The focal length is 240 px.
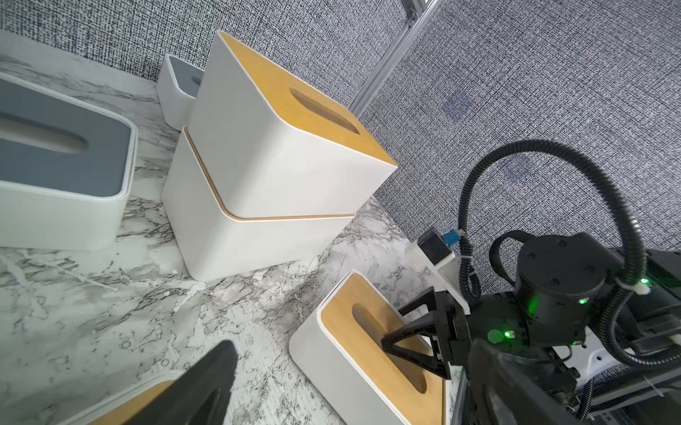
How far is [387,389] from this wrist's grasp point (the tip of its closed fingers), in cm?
16.6

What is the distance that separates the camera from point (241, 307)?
0.255m

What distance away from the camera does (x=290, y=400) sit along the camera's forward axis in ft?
0.752

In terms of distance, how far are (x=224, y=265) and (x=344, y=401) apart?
0.175 m

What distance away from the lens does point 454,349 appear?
0.242m

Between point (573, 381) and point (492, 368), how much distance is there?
1.011ft

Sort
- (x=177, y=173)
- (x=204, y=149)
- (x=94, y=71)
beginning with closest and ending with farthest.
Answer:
(x=204, y=149), (x=177, y=173), (x=94, y=71)

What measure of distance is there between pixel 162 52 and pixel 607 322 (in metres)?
0.708

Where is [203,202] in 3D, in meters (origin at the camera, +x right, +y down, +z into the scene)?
(-0.133, -0.013, 0.218)

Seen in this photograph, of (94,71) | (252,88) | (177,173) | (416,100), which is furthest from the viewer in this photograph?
(416,100)

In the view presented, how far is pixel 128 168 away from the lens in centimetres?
21.2

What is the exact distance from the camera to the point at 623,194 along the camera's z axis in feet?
1.778

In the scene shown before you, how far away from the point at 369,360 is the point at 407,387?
5.1 cm

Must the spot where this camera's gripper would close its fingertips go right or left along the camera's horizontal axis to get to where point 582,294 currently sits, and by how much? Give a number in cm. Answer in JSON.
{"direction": "right", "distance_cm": 17.8}

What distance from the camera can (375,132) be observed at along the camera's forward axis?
33.43 inches

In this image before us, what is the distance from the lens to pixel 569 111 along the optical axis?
0.580 meters

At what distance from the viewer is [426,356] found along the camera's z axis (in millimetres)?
263

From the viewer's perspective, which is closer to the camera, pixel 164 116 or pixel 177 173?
pixel 177 173

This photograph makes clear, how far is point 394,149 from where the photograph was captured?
0.818m

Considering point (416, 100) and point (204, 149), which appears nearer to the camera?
point (204, 149)

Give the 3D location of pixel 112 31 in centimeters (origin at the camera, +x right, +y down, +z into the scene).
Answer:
(-37.6, -27.8, 38.0)

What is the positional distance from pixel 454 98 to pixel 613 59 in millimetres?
331

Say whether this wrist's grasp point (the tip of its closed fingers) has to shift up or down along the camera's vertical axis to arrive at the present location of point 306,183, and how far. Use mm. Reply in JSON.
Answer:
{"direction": "up", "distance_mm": 80}

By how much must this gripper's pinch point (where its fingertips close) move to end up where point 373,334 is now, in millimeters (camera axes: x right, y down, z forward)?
(30, 78, 180)

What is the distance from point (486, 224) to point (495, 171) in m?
0.143

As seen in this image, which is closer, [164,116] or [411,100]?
[164,116]

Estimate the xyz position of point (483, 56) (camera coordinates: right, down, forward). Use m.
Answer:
(0.379, -0.422, 0.665)
